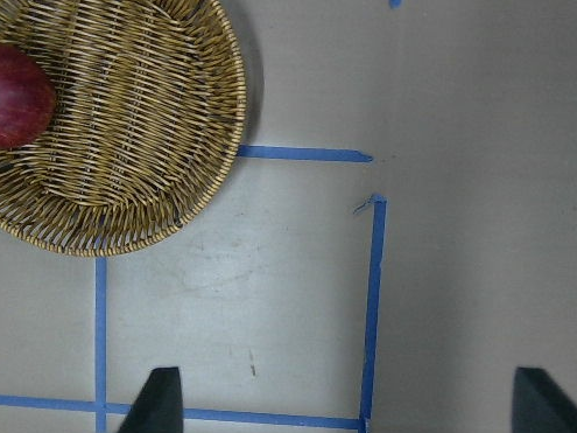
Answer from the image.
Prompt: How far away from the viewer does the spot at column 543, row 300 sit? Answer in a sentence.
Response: That's 46.0 centimetres.

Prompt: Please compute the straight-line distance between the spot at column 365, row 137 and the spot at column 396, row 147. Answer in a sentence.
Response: It comes to 2.8 centimetres.

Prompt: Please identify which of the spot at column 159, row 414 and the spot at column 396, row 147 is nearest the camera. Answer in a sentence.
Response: The spot at column 159, row 414 is closest.

